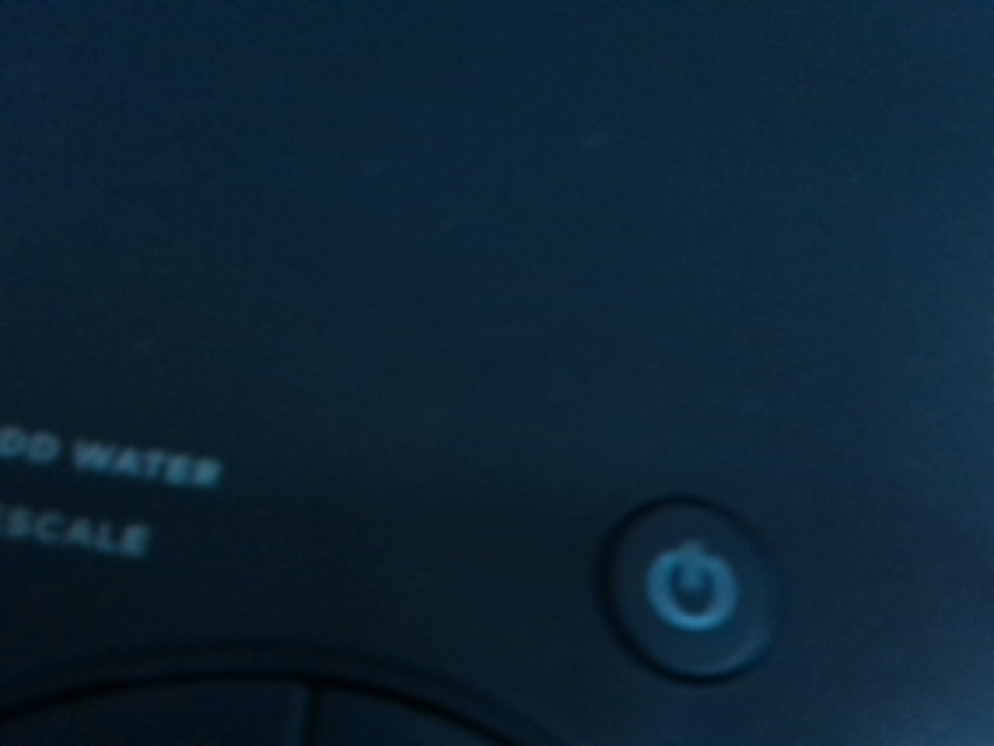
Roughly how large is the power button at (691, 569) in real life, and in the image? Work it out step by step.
Real size ≈ 1.2 cm
Edge pixels: (691, 502), (691, 677)
Size in the image = 677 - 502 = 175 px
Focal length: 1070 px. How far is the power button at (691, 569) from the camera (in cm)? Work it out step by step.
Distance from the camera = focal length × real size / size in the image = 1070 × 1.2 / 175 = 7.3 cm
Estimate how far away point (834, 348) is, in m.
0.082
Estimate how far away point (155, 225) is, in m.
0.073
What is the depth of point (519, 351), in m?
0.076
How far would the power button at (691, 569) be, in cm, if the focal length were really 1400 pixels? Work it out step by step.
Distance from the camera = focal length × real size / size in the image = 1400 × 1.2 / 175 = 9.6 cm
